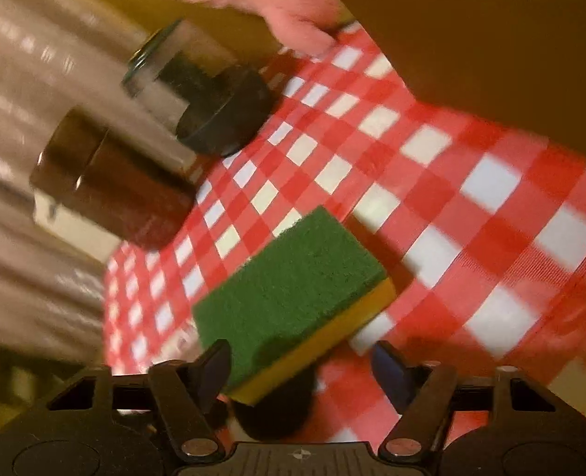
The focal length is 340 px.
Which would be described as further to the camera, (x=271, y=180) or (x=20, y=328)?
(x=20, y=328)

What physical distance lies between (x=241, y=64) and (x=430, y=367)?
0.359 meters

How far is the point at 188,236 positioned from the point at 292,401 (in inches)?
9.44

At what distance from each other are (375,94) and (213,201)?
20.4 cm

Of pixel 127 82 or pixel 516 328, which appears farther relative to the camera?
pixel 127 82

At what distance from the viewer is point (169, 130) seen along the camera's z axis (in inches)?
15.01

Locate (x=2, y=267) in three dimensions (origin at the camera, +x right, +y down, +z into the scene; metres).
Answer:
(-1.336, 0.101, 1.178)

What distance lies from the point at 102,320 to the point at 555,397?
74.79 inches

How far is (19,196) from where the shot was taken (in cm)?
108.4

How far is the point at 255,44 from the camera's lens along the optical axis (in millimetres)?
430

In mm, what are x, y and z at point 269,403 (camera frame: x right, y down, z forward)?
(-15, 101, 197)

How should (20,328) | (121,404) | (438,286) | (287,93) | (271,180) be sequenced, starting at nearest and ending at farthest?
(121,404)
(438,286)
(271,180)
(287,93)
(20,328)

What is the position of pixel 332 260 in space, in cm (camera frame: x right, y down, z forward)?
(2.1, 1.1, 18.0)

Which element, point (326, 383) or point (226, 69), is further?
point (226, 69)

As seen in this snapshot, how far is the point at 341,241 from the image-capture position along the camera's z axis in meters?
0.185

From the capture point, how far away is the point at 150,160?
37.7 centimetres

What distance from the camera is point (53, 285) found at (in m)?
1.364

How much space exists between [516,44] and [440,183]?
98 mm

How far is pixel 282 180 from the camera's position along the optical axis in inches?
11.84

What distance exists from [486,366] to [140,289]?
1.283ft

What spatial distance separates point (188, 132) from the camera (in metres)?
0.366

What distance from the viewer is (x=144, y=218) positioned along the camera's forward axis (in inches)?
14.74

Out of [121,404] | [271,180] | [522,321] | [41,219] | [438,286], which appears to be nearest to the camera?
[121,404]
